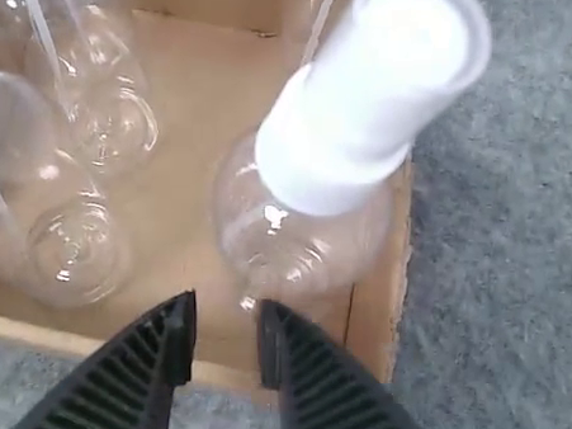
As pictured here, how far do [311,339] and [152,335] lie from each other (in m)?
0.033

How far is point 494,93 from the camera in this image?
0.241m

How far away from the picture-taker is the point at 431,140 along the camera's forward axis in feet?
0.758

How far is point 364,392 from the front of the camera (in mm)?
101

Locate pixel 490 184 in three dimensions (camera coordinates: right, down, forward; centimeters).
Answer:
(7.9, -1.1, 22.5)

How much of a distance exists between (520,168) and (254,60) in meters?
0.116

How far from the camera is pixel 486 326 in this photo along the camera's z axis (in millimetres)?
205

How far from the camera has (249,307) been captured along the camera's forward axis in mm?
203

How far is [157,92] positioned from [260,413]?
132 millimetres

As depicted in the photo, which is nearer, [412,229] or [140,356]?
[140,356]

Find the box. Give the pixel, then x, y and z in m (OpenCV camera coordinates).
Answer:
(379, 296), at (0.028, 0.025, 0.174)

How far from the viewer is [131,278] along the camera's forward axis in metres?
0.206

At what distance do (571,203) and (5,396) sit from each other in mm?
216

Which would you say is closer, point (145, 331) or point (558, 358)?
point (145, 331)

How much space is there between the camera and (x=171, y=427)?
0.618 ft

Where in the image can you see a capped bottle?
(353,107)

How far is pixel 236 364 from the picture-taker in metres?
0.198

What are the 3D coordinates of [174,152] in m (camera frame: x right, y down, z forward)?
(-0.044, -0.024, 0.224)
